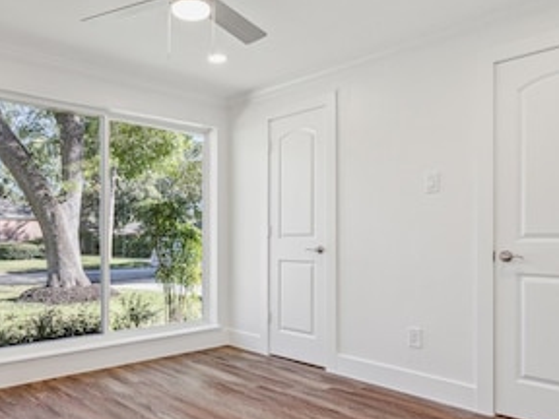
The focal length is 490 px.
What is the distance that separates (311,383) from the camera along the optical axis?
135 inches

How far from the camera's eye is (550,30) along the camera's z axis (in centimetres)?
289

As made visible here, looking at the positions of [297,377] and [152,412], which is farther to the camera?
[297,377]

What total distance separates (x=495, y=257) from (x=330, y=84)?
5.62 ft

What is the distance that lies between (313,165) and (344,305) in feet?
3.62

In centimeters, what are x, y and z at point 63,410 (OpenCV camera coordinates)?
(-127, 117, 265)

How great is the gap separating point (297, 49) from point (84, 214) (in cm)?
199

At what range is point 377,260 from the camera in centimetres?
352

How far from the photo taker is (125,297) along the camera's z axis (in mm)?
3919

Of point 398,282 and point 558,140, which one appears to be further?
point 398,282

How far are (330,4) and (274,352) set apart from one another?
8.82ft

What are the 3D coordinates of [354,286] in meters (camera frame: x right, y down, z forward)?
(0.51, 0.56, 3.63)

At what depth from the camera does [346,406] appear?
298 cm

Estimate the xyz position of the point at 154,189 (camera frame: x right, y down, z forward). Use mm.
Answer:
(-1126, -172, 4210)

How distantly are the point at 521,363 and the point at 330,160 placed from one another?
1796 mm

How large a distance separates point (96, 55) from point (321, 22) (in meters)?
1.58

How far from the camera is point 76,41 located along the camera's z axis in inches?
124

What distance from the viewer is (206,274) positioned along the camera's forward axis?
4.52m

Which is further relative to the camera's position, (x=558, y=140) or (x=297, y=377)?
(x=297, y=377)

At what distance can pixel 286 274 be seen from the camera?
13.4ft

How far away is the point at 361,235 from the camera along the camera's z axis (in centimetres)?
361
